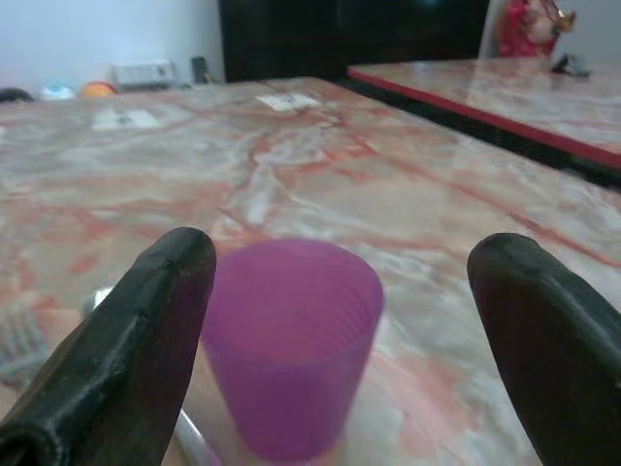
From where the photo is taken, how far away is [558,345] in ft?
0.219

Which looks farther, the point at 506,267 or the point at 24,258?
the point at 24,258

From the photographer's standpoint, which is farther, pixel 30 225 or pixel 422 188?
pixel 422 188

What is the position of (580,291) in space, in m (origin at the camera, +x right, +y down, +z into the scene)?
(0.048, 0.011, 0.069)

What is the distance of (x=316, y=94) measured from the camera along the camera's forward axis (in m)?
0.808

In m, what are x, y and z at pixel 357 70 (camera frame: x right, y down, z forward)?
(0.114, -0.398, 0.975)

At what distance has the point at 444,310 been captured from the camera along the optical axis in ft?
0.853

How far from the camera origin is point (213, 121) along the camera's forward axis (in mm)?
627

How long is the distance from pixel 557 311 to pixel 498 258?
0.067 ft

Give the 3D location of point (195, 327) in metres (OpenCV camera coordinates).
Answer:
(-0.025, 0.021, 0.085)

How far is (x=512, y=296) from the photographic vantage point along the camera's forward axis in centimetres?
8.0

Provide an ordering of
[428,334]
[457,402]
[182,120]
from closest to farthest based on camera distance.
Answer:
[457,402]
[428,334]
[182,120]

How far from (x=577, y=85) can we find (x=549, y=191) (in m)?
0.619

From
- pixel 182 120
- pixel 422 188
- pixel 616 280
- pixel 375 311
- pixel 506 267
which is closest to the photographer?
pixel 506 267

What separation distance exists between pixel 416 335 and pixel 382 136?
0.392 m

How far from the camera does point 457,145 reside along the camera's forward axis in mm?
550

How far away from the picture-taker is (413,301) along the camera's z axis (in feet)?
0.877

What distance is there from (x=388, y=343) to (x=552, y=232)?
215 mm

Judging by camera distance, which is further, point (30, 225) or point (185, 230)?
point (30, 225)

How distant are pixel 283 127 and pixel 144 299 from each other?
0.564 meters

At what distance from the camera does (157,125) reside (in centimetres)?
60.9

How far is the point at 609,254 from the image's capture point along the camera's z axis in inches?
12.54

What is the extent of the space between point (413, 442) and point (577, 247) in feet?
0.805
